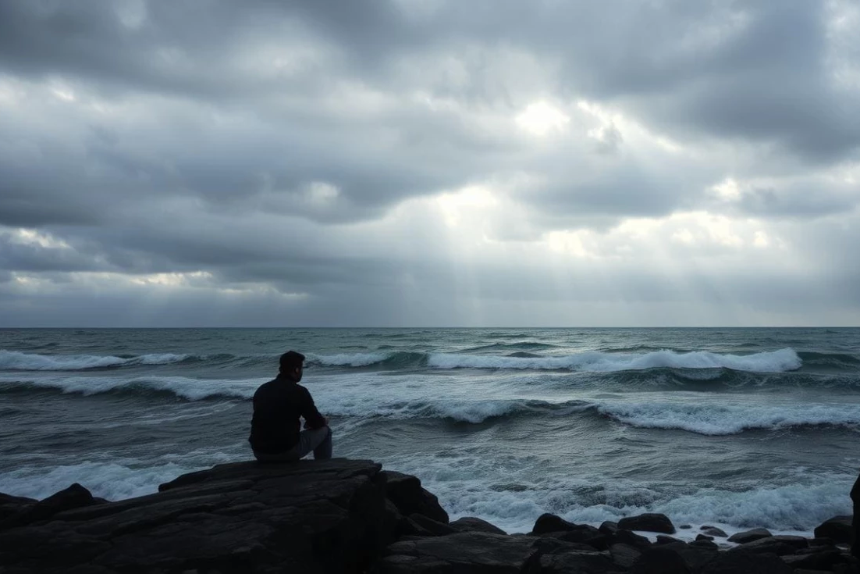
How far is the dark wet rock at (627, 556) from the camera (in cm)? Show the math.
Endpoints: (610, 548), (636, 561)
Physical span: about 31.5 cm
Apparent span = sqrt((636 - 610)^2 + (561 - 548)^2) = 29 px
Focal length: about 550 px
Distance from the camera = focal length * physical span / apparent span = 550 * 31.5 / 29 = 597.4 cm
